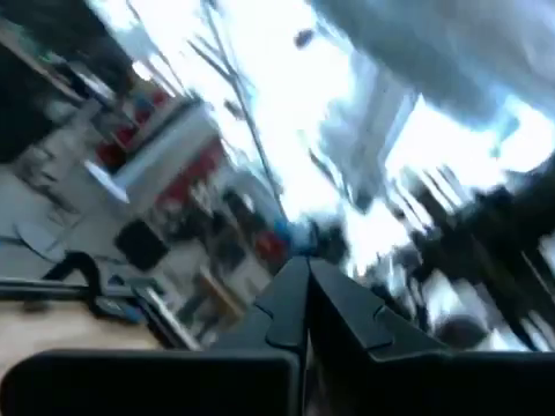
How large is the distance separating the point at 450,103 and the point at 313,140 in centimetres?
161.3

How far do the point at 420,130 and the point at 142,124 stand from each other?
2.789 m

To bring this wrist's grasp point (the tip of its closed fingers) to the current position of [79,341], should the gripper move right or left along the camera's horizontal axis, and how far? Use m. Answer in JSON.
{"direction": "left", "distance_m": 0.299}

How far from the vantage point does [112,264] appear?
10.810ft

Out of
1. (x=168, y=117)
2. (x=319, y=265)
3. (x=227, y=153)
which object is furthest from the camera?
(x=227, y=153)

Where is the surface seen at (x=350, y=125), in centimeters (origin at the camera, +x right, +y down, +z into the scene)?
(65.4, -73.6, 334.8)

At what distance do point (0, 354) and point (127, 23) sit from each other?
4.014 metres

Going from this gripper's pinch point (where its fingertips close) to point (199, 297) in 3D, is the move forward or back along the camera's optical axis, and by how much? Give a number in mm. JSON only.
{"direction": "forward", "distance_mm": 1699}

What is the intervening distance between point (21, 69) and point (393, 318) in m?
3.908

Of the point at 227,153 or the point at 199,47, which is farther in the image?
the point at 227,153

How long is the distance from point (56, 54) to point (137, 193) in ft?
4.933

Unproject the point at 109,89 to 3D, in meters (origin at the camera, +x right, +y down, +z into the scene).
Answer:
(-1.727, -1.216, 3.829)

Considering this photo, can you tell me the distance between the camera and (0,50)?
2.991 m

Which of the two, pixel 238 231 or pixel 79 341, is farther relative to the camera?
pixel 238 231

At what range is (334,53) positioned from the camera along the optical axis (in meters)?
3.045

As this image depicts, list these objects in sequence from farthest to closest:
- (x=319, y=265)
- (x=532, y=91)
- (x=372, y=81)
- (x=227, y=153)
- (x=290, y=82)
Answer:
(x=227, y=153)
(x=290, y=82)
(x=372, y=81)
(x=532, y=91)
(x=319, y=265)

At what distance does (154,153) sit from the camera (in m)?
3.976

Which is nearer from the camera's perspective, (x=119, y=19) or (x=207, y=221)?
(x=119, y=19)

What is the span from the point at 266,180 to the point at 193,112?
1.132 meters

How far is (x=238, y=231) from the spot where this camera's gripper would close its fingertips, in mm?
4527

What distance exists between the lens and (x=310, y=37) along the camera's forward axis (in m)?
3.140

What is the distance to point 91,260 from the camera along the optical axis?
2.169 feet

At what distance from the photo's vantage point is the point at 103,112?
3.865 meters

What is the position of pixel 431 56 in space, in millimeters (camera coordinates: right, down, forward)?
(976, -961, 2365)

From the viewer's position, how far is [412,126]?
266.7 cm

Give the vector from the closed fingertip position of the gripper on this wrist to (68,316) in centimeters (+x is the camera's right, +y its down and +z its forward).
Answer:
(-32.9, 14.6, 45.7)

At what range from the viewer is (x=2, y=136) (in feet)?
10.034
